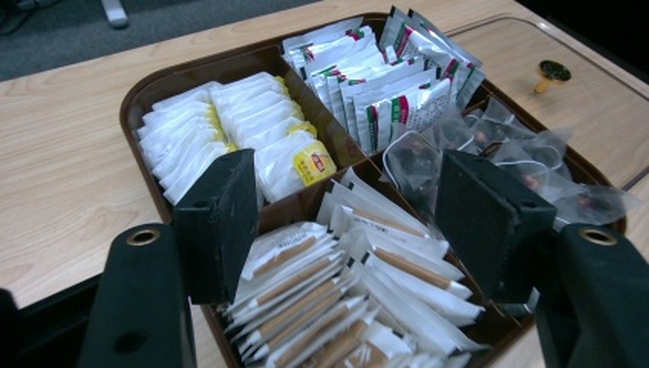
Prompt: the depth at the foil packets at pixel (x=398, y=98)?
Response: 0.225 m

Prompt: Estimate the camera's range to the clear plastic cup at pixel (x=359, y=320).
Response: This image doesn't seem to have a clear plastic cup in it.

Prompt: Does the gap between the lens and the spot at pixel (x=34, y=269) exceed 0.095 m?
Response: yes

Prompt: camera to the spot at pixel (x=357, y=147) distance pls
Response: 0.221 m

